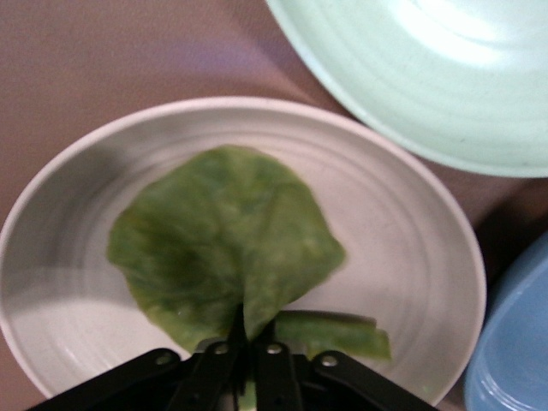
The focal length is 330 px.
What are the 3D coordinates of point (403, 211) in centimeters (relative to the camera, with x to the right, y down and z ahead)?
(5.1, 0.1, 13.3)

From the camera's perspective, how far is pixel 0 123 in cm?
11.9

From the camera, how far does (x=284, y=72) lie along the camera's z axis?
0.114 m

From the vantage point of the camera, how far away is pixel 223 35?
109 millimetres

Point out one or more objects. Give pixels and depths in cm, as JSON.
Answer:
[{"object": "lettuce", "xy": [224, 241], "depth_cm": 13.7}, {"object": "beige plate", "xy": [411, 239], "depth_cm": 13.9}]

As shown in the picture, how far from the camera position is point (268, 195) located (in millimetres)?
132

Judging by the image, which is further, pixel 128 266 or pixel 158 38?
pixel 128 266

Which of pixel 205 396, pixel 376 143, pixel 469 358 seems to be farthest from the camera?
pixel 469 358

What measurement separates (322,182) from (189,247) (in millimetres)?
62

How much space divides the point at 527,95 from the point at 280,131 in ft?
0.277

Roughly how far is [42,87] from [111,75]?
0.082 ft

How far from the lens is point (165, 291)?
0.147 meters

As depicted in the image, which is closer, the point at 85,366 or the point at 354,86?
the point at 354,86

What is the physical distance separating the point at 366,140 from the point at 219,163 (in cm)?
5.5

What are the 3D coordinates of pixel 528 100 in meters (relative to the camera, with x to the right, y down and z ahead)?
(0.086, -0.037, 0.112)

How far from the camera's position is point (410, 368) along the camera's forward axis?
0.502 ft

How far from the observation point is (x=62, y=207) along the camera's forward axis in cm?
12.5

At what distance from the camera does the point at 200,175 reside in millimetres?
129
